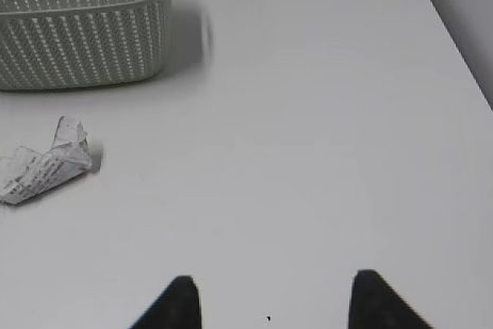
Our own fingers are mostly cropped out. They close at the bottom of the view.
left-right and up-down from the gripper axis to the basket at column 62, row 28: 17.0 centimeters left and 2.7 centimeters up
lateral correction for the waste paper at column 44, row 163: Left
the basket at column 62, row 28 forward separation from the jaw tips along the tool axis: 36.0 centimeters
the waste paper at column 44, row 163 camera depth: 41.4 centimeters
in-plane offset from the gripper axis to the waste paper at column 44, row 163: 17.8 centimeters left and 6.8 centimeters down
